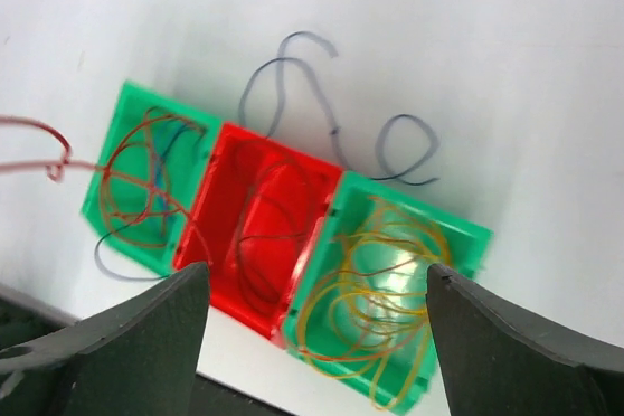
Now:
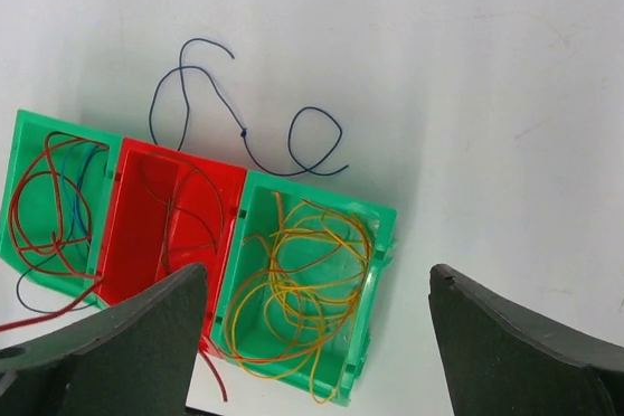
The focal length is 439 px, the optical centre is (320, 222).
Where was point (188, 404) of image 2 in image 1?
[239, 389]
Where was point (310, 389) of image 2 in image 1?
[370, 395]
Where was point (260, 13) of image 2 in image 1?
[368, 15]
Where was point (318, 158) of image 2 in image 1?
[406, 166]
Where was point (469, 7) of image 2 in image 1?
[589, 34]
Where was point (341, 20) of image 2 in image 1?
[451, 32]
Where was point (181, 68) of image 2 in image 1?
[281, 59]
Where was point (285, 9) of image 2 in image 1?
[395, 14]
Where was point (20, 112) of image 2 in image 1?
[126, 85]
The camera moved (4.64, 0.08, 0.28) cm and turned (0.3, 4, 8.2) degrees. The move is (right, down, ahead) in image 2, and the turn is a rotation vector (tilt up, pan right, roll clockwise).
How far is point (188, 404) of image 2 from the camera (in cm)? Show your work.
Same point in image 1: (239, 389)
Lens distortion: small
Without the rotation = (239, 389) rotated by (-0.3, -4, -8.2) degrees = (232, 406)
Shift in x = 232 - 188 = 44 px
Pixels from centre = 232 - 320 = -88 px
Depth = (focal length * move right - pixels from centre * move ahead) / shift = (439 * 4.64 - (-88) * 0.28) / 44 = (2036.96 - (-24.64)) / 44 = 2061.6 / 44 = 46.9 cm
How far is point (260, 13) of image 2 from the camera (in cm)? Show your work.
Same point in image 1: (368, 15)
Lens distortion: small
Without the rotation = (368, 15) rotated by (-0.3, -4, -8.2) degrees = (308, 16)
Shift in x = 308 - 260 = 48 px
Pixels from centre = 308 - 320 = -12 px
Depth = (focal length * move right - pixels from centre * move ahead) / shift = (439 * 4.64 - (-12) * 0.28) / 48 = (2036.96 - (-3.36)) / 48 = 2040.32 / 48 = 42.5 cm
